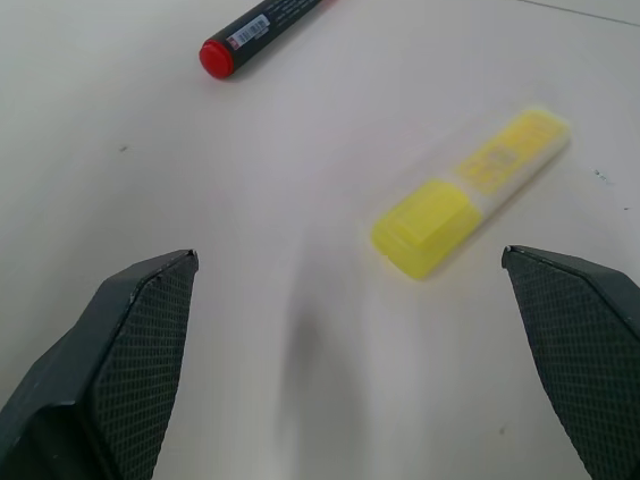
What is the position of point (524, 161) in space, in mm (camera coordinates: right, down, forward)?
(82, -32, 181)

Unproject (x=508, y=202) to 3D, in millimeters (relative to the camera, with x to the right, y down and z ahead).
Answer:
(75, -15, 180)

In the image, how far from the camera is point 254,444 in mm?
120

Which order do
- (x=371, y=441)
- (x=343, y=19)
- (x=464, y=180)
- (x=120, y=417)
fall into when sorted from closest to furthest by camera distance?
1. (x=120, y=417)
2. (x=371, y=441)
3. (x=464, y=180)
4. (x=343, y=19)

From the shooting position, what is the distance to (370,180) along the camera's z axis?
0.183 meters

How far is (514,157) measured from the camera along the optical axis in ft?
0.596

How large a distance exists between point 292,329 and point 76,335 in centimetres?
8.5

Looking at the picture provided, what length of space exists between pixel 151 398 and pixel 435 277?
110 millimetres

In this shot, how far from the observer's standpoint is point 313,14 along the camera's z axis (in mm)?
255

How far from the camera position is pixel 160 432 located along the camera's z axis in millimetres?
74

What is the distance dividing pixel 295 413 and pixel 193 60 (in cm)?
17.7

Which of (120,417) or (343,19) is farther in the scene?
(343,19)

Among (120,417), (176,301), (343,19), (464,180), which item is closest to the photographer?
(120,417)

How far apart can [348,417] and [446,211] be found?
7.7cm

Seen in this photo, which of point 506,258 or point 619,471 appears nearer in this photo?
point 619,471

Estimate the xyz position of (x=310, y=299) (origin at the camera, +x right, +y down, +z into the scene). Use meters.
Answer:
(-0.003, 0.020, 0.150)

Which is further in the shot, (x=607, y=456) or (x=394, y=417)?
(x=394, y=417)

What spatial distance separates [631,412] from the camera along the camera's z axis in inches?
2.50

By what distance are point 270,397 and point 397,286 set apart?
0.187 ft

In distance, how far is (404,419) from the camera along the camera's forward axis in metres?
0.129

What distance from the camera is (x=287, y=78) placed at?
219mm

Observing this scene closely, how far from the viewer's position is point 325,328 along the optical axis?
14.4 cm

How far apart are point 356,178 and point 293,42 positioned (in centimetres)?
10.1
